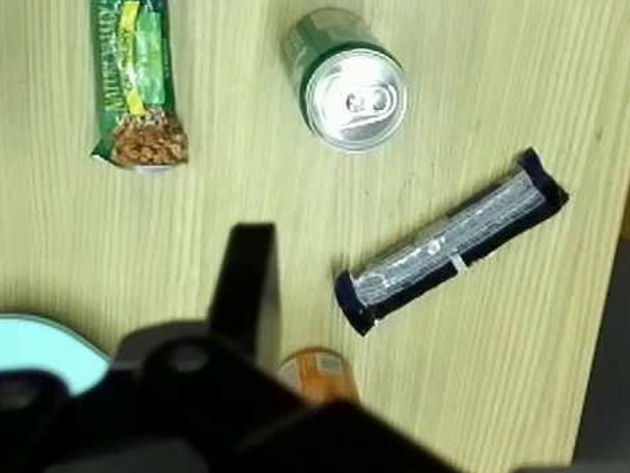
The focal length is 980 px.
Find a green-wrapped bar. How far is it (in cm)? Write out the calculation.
Pixel: (132, 58)
Edges: (93, 60), (170, 55)
Size in pixels = √((170 − 93)² + (60 − 55)²) = 77 px
True size ≈ 4.3 cm
Depth = focal length × true size ÷ size in pixels = 980 × 4.3 ÷ 77 = 54.7 cm
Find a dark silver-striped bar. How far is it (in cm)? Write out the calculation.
Pixel: (452, 244)
Edges: (344, 313), (550, 175)
Size in pixels = √((550 − 344)² + (313 − 175)²) = 248 px
True size ≈ 15.9 cm
Depth = focal length × true size ÷ size in pixels = 980 × 15.9 ÷ 248 = 62.8 cm
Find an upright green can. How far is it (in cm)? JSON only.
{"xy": [353, 95], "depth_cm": 48.6}
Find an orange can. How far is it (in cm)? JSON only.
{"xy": [319, 374], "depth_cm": 63.7}
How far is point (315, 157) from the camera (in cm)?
60.8
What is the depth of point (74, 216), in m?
0.600
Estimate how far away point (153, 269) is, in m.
0.619
